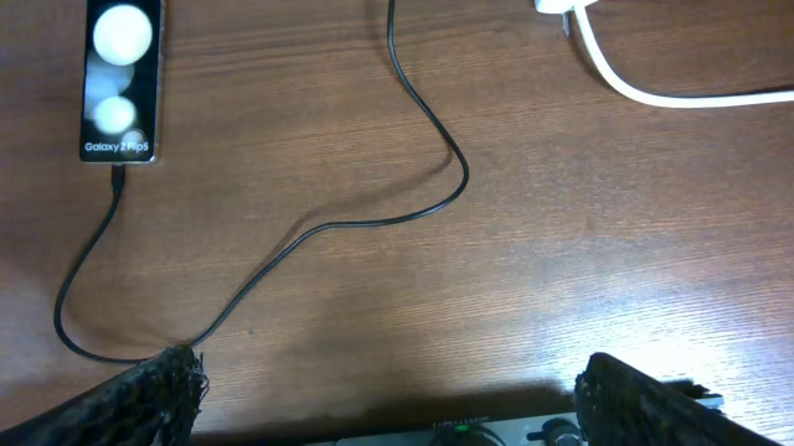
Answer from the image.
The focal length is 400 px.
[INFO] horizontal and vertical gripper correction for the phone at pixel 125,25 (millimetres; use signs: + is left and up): [+248, +84]
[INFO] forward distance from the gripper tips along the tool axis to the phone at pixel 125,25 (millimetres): 334
